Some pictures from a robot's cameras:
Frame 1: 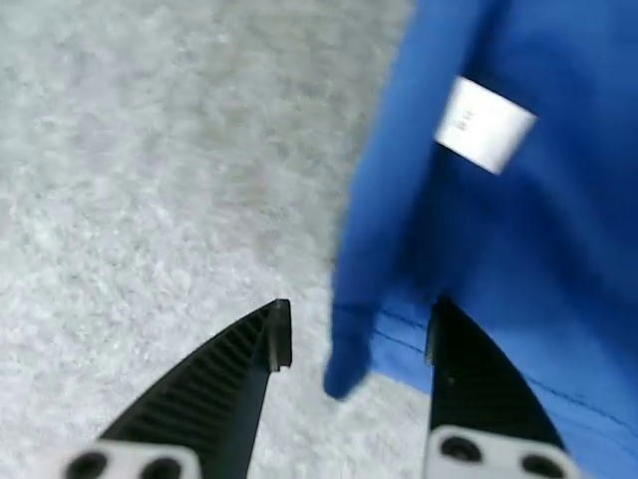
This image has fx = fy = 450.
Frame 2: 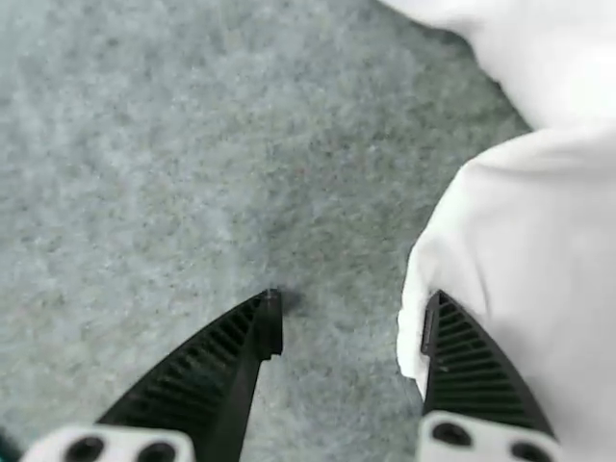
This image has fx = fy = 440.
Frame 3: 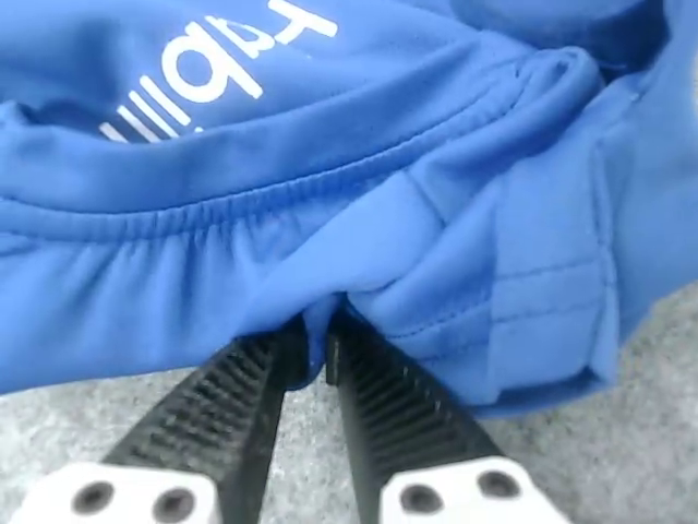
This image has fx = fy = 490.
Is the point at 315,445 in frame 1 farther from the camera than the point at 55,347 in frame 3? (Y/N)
Y
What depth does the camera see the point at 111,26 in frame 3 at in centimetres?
11.8
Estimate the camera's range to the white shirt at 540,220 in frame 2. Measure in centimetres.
11.1
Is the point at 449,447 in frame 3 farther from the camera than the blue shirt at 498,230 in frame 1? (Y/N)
N
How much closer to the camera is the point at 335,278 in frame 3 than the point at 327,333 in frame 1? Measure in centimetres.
2.9
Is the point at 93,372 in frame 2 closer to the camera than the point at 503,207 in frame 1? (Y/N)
N
